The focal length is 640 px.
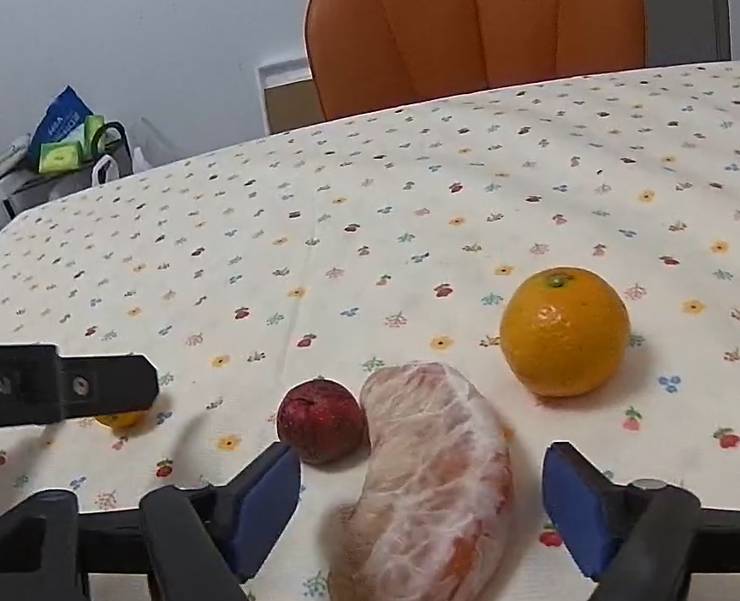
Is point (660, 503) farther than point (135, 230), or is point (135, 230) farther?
point (135, 230)

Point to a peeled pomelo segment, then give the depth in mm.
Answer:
[429,501], 149 mm

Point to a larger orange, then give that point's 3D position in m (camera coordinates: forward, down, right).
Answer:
[565, 332], at (0.174, 0.009, 0.055)

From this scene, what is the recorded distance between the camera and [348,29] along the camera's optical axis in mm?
865

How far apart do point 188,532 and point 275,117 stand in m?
1.832

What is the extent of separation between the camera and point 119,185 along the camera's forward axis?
504mm

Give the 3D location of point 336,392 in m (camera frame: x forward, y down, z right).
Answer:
(0.193, 0.028, -0.010)

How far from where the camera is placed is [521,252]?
262 millimetres

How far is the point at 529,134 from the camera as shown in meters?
0.358

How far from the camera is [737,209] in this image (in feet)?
0.787

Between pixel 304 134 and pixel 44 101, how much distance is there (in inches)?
73.93

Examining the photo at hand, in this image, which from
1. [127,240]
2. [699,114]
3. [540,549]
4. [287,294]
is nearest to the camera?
[540,549]

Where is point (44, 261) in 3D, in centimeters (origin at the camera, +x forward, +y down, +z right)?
(40.9, -2.8, -23.1)

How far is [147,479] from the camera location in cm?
20.6

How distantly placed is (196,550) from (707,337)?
176mm

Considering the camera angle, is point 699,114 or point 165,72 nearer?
point 699,114

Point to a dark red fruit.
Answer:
(318, 421)

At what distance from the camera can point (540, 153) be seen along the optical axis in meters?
0.335

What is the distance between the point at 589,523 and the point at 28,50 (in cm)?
226.2

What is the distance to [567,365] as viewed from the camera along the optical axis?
0.175m
